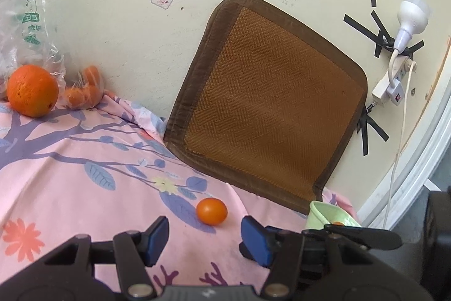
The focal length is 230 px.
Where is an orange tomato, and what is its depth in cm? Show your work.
Pixel: (212, 212)
Opposite edges: (196, 211), (227, 211)
Apparent size = 227 - 196 = 31 px
True size ≈ 3.3 cm
Distance from the camera = focal length · true size / apparent size = 230 · 3.3 / 31 = 24.5 cm
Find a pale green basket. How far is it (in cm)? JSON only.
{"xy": [332, 215], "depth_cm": 38.8}
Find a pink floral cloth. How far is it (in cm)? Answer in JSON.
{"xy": [34, 184], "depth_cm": 15.2}
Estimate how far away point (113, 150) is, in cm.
27.0
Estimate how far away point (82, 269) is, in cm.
6.6
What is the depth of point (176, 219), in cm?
22.3
